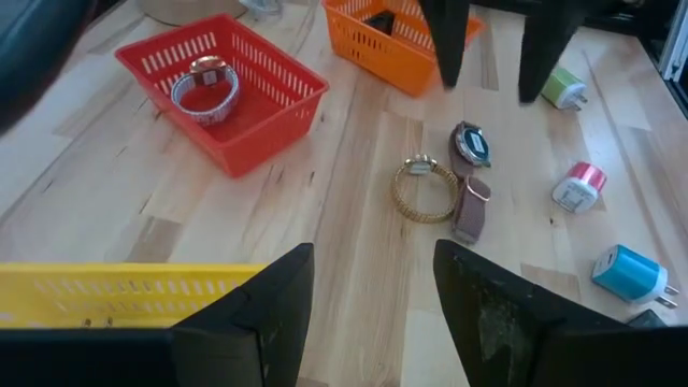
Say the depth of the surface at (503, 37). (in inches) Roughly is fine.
19in.
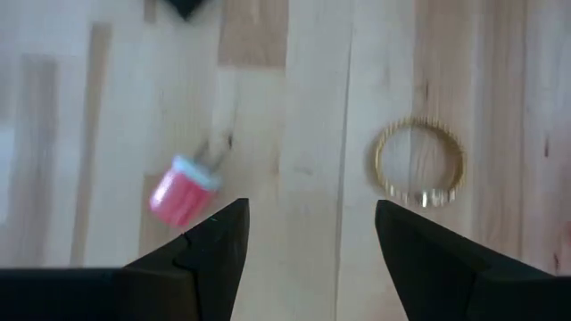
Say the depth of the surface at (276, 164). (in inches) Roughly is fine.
8in.
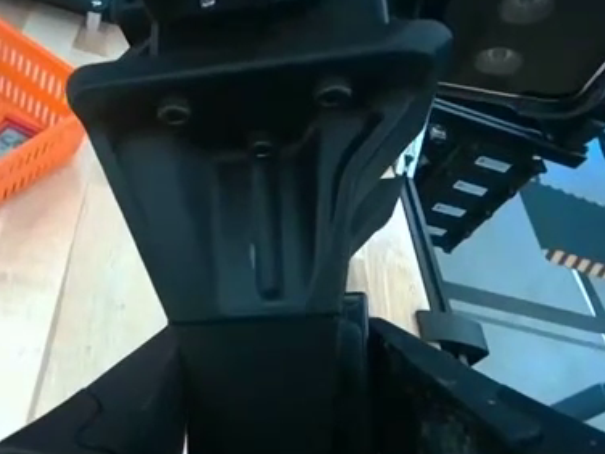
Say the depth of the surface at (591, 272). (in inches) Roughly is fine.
88in.
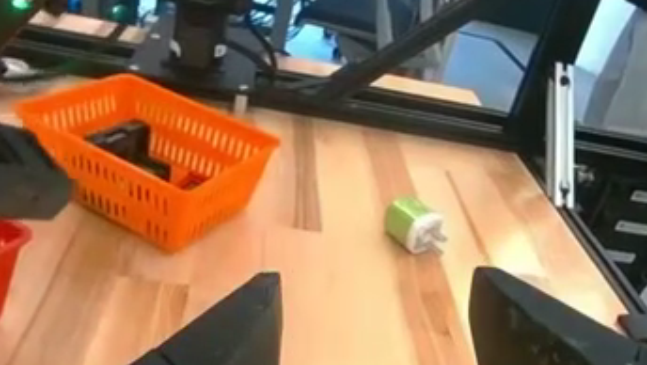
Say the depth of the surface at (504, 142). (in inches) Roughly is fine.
27in.
